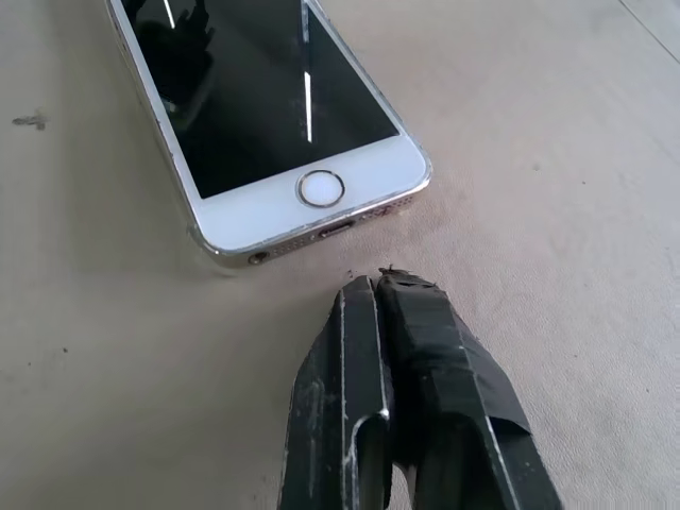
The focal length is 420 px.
Query: Does the point at x=67, y=372 lie farther from the camera than the point at x=444, y=51? (Y/N)
Result: N
Query: Give me the direct distance from the point at x=584, y=201 to the point at x=30, y=249. Report lengths in cm.
Result: About 15.0 cm
Query: Tell me the distance from the viewpoint to the point at x=562, y=62. Report lengths in cm.
Result: About 15.0 cm
Query: What is the depth value of the point at x=584, y=201, in cm?
Result: About 12.4 cm
